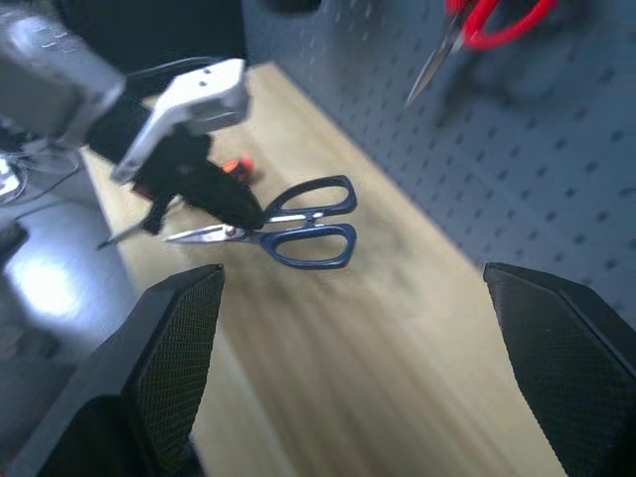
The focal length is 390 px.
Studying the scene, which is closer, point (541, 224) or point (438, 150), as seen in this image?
point (541, 224)

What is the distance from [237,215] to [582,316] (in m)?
0.255

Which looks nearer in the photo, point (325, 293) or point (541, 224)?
point (541, 224)

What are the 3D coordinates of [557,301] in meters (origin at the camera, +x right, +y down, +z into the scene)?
(0.047, 0.012, 0.075)

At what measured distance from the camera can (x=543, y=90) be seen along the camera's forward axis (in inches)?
9.37

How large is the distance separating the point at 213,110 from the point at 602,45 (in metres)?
0.215

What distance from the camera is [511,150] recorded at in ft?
0.908

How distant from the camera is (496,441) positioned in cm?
27.6

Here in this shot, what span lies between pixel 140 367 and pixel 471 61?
0.289 metres

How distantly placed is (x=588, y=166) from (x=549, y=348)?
20.8cm

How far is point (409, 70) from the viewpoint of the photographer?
0.328 meters

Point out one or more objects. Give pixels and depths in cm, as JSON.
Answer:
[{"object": "scissors", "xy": [309, 234], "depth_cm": 29.8}]

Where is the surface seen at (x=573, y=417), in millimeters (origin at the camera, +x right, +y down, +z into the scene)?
(48, 33, 71)

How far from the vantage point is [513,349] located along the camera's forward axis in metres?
0.092

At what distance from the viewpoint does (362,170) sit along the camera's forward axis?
43.8 cm

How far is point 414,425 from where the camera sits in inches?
11.18

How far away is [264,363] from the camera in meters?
0.309
